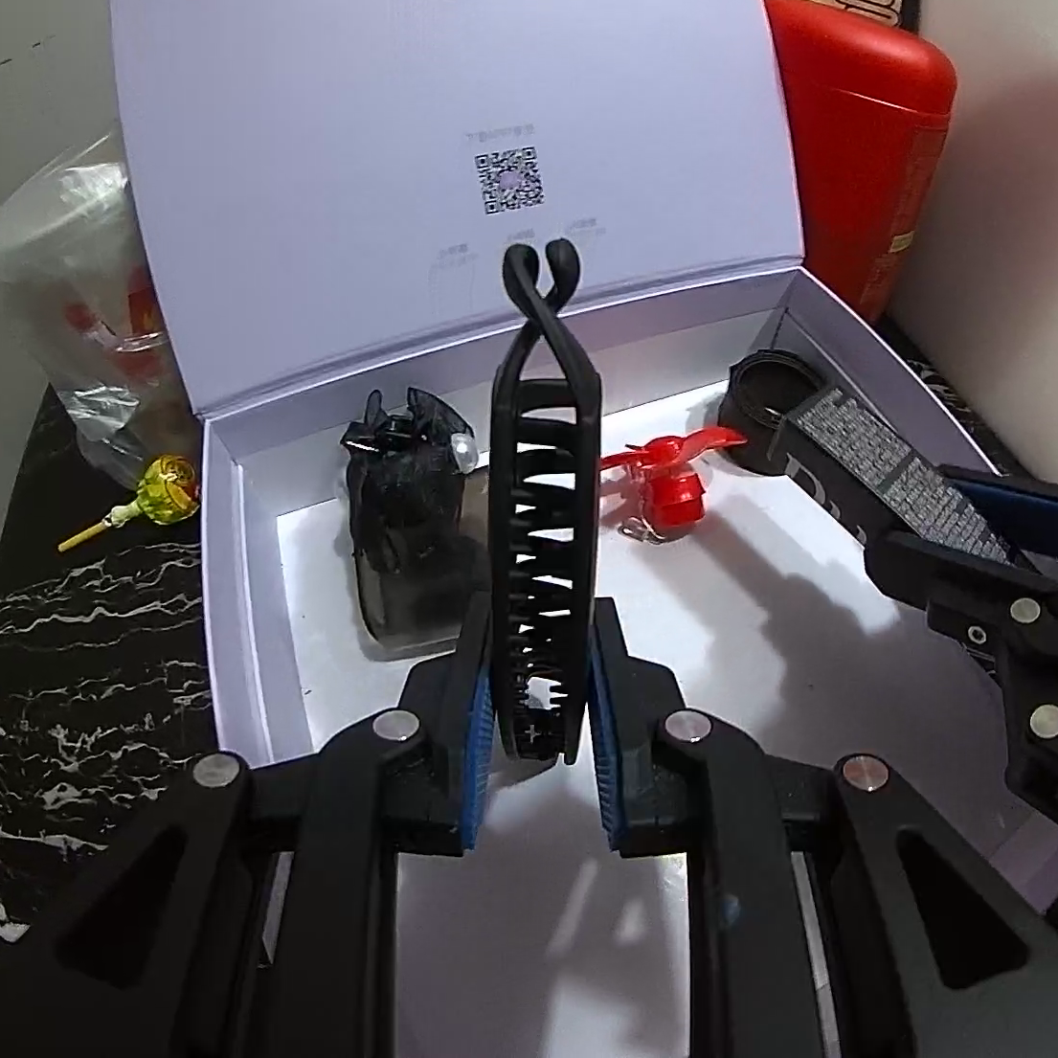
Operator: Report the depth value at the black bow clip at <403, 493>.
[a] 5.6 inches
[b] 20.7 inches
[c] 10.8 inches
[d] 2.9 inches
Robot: [a] 5.6 inches
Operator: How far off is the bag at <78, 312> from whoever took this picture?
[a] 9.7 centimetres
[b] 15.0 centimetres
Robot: [b] 15.0 centimetres
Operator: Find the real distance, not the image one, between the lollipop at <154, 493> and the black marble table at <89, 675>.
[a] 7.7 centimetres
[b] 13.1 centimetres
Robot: [a] 7.7 centimetres
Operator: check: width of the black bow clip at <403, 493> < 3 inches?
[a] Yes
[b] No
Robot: [a] Yes
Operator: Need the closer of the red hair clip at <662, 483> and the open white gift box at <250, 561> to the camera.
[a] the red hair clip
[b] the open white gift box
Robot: [b] the open white gift box
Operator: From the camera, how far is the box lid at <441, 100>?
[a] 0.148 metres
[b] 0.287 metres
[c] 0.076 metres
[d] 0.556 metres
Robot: [a] 0.148 metres
